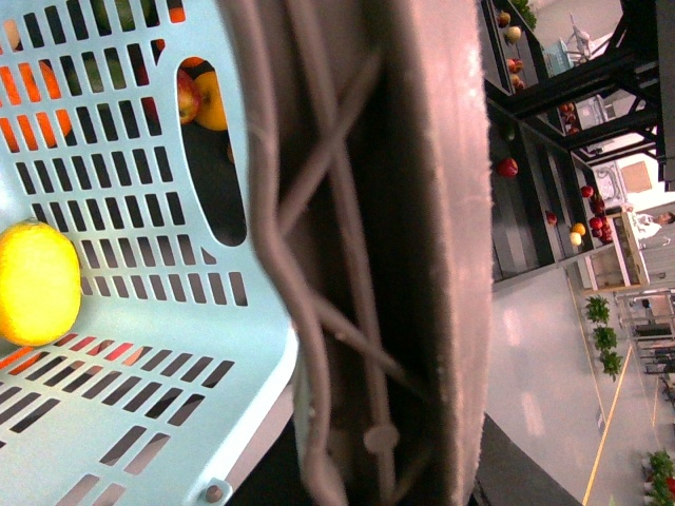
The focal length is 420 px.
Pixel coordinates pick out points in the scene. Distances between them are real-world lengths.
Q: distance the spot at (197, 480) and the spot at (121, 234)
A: From the spot at (197, 480) to the spot at (121, 234) it is 164 millimetres.
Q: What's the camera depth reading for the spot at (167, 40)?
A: The spot at (167, 40) appears at a camera distance of 218 millimetres.
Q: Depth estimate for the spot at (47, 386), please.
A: The image puts the spot at (47, 386) at a depth of 248 millimetres.
